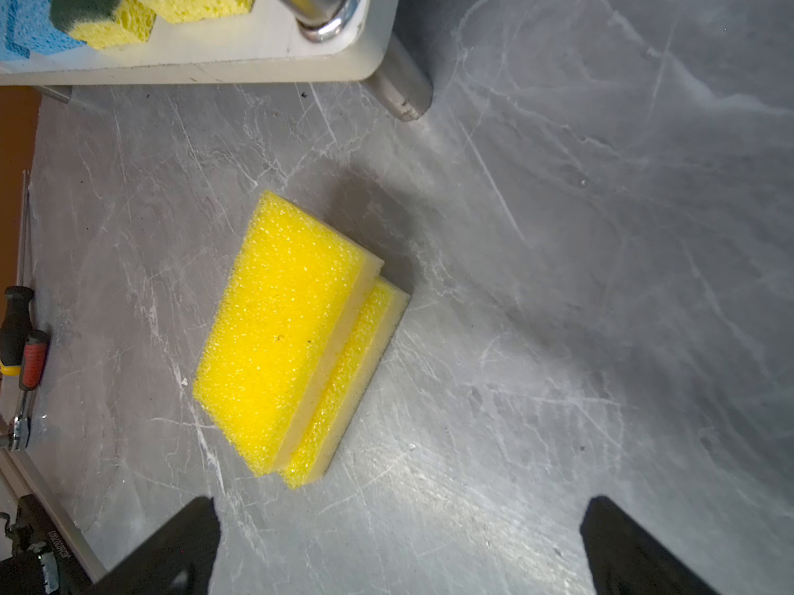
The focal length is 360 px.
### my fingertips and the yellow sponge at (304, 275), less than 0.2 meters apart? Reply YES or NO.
YES.

